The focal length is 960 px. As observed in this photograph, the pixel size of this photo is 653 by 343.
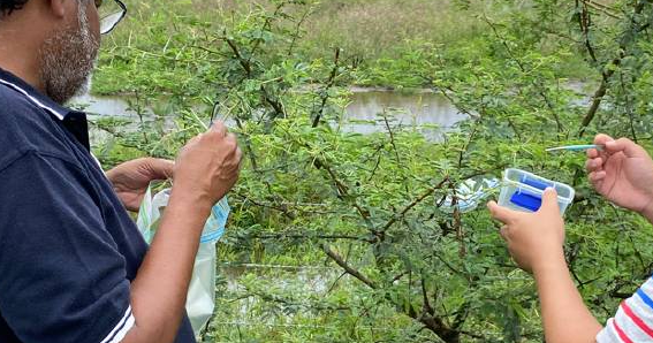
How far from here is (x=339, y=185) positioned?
2.13 meters

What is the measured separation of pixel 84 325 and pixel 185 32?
1195 mm

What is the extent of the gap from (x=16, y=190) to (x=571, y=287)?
0.84 m

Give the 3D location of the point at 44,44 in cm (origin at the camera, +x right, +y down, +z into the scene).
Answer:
(-47, -21, 167)

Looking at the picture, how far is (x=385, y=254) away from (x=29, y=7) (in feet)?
3.07

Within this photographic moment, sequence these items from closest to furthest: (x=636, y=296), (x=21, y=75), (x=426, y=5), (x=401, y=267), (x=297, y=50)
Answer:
(x=636, y=296) < (x=21, y=75) < (x=401, y=267) < (x=297, y=50) < (x=426, y=5)

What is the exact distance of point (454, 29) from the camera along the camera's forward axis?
14.4 m

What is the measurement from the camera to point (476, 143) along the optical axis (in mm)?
2161

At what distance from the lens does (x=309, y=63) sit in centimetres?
233

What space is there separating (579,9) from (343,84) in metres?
0.71

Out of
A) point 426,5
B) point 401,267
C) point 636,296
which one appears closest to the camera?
point 636,296

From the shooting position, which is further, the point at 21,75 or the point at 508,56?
the point at 508,56

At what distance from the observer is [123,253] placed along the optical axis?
161 cm

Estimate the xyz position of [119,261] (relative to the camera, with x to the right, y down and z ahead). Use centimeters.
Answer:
(-31, 14, 145)

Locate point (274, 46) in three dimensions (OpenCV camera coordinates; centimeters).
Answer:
(-14, -33, 260)

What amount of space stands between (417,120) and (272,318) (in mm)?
708

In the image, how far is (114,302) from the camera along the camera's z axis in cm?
143

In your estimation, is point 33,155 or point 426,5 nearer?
point 33,155

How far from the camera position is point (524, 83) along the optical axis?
2551mm

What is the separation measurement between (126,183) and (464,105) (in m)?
0.84

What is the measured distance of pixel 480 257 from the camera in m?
2.14

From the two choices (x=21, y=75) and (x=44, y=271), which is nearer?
(x=44, y=271)

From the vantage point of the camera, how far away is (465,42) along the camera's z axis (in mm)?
3367
